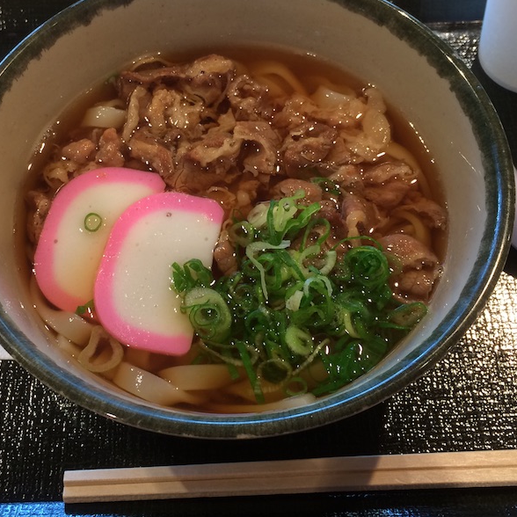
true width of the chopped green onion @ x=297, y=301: 8cm
